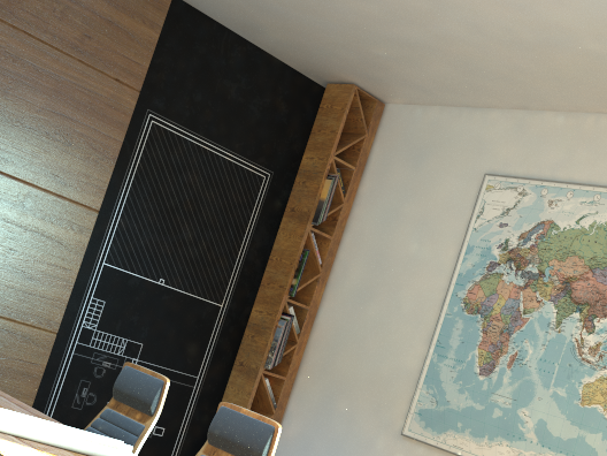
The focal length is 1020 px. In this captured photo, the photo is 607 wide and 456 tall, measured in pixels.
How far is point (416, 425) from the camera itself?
7.45m

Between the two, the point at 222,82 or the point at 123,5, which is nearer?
the point at 123,5

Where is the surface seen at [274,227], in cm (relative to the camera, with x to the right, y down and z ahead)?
(-25, 0, 872)

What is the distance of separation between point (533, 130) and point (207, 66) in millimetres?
2546

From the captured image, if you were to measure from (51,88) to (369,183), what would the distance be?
2.83 m

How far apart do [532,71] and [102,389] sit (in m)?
3.91

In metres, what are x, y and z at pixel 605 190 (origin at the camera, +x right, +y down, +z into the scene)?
(2.05, -0.25, 7.02)

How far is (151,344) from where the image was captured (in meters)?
8.00

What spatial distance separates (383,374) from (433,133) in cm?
199

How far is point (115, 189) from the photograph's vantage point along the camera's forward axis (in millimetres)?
7612

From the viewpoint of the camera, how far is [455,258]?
25.4ft

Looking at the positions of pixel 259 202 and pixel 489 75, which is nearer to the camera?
pixel 489 75

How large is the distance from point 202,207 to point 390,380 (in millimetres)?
2024

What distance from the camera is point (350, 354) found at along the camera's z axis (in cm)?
815

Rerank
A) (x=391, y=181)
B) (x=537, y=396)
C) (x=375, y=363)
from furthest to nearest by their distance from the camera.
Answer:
(x=391, y=181) > (x=375, y=363) > (x=537, y=396)

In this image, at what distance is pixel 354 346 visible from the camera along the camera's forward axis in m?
8.14

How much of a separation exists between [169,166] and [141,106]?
20.5 inches

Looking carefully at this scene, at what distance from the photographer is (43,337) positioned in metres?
7.23

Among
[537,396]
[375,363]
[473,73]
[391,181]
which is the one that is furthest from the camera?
[391,181]

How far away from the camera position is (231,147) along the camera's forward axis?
27.3ft

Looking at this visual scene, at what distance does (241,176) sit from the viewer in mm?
8412

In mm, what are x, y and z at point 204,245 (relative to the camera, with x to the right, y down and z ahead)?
(-806, 146, 8232)

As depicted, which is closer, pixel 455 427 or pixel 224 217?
pixel 455 427
